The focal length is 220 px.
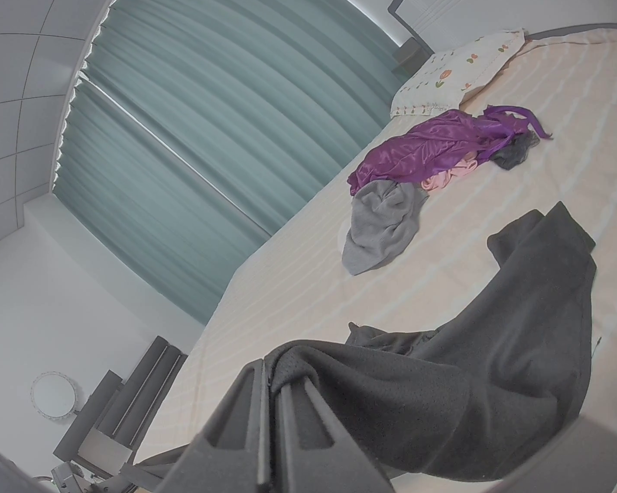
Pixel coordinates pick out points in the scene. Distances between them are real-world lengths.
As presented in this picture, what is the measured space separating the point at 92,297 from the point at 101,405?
1246mm

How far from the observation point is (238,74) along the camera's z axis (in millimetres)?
1274

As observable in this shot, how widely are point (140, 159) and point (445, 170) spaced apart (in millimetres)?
2171

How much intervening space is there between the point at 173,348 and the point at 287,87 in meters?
2.777

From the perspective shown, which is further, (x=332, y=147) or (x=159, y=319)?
(x=159, y=319)

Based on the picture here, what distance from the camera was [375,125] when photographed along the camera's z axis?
145.2cm

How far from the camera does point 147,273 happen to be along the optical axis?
7.217ft

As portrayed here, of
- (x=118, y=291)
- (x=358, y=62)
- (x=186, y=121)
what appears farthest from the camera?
(x=118, y=291)

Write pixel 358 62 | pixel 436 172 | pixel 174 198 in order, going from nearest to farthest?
pixel 436 172, pixel 358 62, pixel 174 198

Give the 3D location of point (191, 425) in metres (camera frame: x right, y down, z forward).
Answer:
(-0.312, 0.521, 0.475)

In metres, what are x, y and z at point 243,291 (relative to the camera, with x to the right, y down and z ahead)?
(-0.330, 0.235, 1.104)

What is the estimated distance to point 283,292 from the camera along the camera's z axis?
715 millimetres

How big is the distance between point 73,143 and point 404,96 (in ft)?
9.758

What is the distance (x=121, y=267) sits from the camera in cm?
210.1

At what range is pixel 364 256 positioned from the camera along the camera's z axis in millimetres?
460

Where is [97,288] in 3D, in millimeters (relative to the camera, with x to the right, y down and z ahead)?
(-2331, 484, 1798)

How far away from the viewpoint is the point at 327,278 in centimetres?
57.2

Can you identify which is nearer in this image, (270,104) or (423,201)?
(423,201)

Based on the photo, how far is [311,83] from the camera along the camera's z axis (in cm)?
132.0

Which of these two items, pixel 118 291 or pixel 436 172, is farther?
pixel 118 291

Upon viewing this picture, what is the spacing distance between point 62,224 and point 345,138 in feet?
10.560

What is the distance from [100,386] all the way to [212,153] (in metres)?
2.351

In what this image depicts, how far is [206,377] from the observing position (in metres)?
0.648
